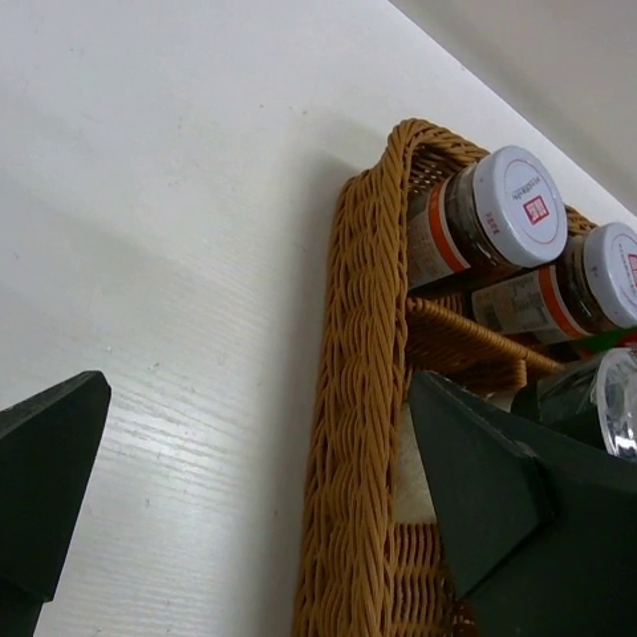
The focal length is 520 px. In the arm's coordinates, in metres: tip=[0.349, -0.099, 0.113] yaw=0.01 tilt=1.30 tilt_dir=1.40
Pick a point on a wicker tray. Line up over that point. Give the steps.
Wicker tray: at (376, 577)
Where the gripper would land: (141, 432)
Gap right in the image ≈ 0.077 m
Gap up in the image ≈ -0.058 m
Image right, in the arm's axes = (cos(yaw), sin(yaw)) = (cos(0.01), sin(0.01)) = (1.000, 0.010)
Image up, in the arm's axes = (-sin(yaw), cos(yaw)) = (-0.010, 1.000)
Move = gap right × image right + gap up × image up = 0.077 × (1.000, 0.010) + (-0.058) × (-0.010, 1.000) = (0.078, -0.057) m
Goal = tip + move = (0.349, -0.099) + (0.078, -0.057) = (0.427, -0.156) m
Length of the move = √(0.078² + (-0.057)²) = 0.097 m
Lined up before moving (within 0.02 m)? 0.097 ≥ 0.02, so no
